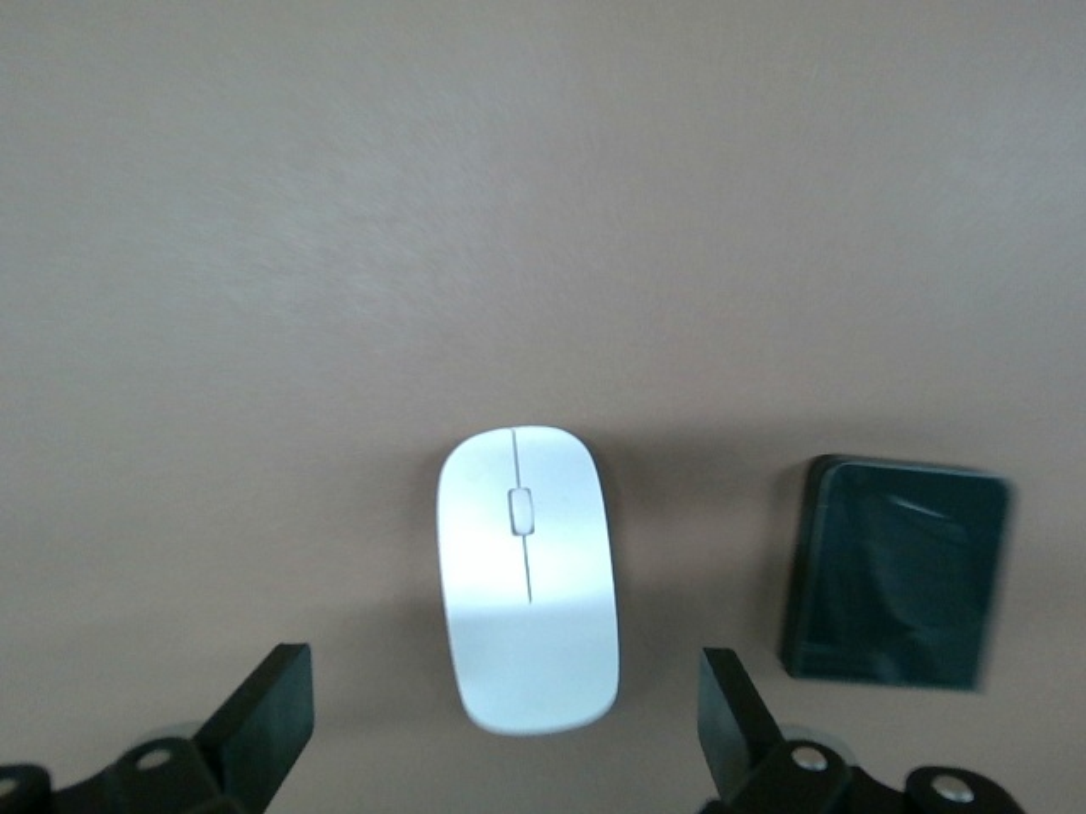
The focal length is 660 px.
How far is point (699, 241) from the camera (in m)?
0.222
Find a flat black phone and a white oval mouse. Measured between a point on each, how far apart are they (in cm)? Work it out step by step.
Flat black phone: pixel (895, 575), depth ≈ 21.5 cm
White oval mouse: pixel (528, 582), depth ≈ 20.7 cm
Gap in the image plane ≈ 12.0 cm
Depth gap = 21.5 - 20.7 = 0.8 cm
Total distance = √(gap in the image plane² + depth gap²) = √(12.0² + 0.8²) = 12.0 cm
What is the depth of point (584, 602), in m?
0.207
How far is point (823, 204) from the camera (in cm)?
22.2
